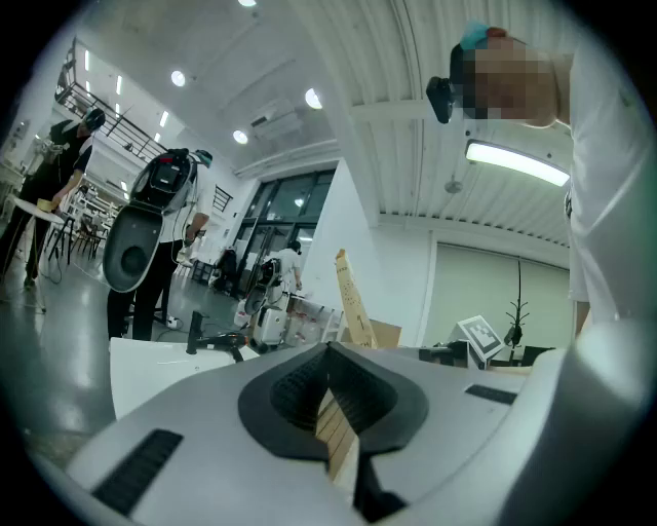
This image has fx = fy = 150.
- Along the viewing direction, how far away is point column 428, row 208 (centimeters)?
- Looks like 222.2 centimeters.
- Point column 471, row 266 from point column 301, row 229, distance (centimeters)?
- Estimated: 383.8 centimeters.
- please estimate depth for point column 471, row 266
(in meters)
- Close to 2.074 meters.
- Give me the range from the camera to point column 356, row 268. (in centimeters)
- 279.7 centimeters, roughly.
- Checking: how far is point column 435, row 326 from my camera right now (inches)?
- 80.9 inches, roughly.
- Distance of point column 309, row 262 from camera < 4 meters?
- yes
